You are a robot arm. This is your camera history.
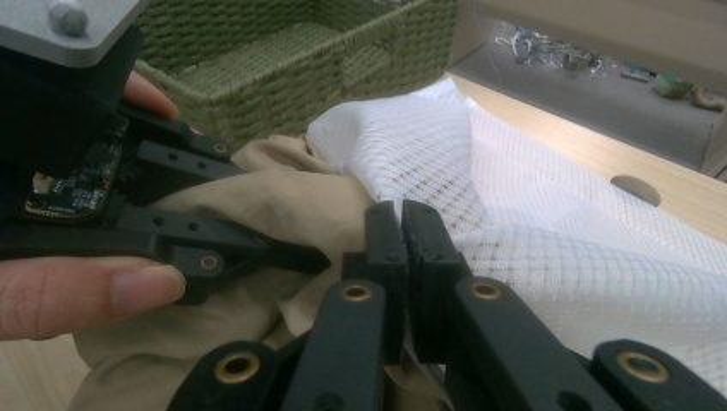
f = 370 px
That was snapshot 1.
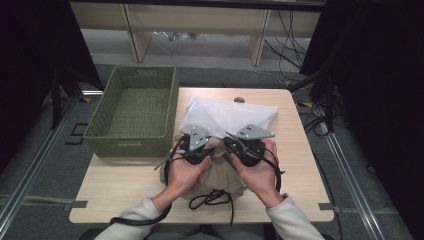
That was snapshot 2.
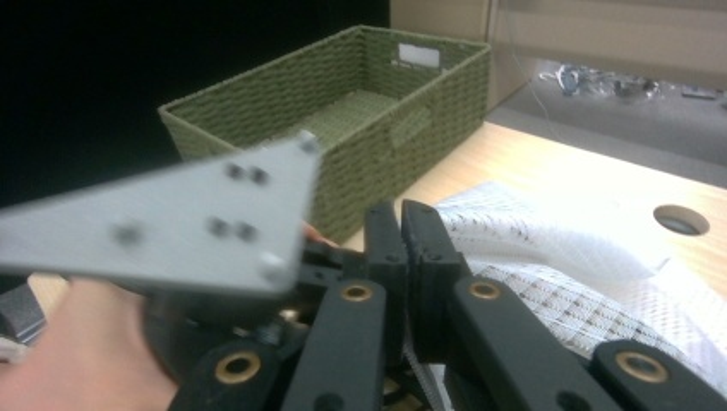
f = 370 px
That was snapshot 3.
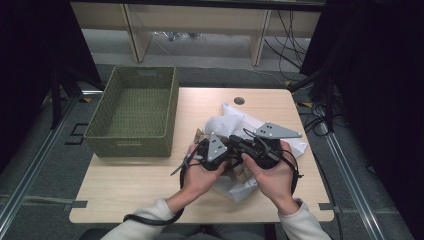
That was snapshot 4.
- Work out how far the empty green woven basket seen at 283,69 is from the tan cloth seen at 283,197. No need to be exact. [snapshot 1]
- 20 centimetres.
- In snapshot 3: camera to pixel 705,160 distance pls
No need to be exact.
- 141 centimetres.
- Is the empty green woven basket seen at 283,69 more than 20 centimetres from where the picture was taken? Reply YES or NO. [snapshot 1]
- YES.
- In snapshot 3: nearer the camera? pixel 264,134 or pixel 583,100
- Pixel 264,134.
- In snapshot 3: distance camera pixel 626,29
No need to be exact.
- 129 centimetres.
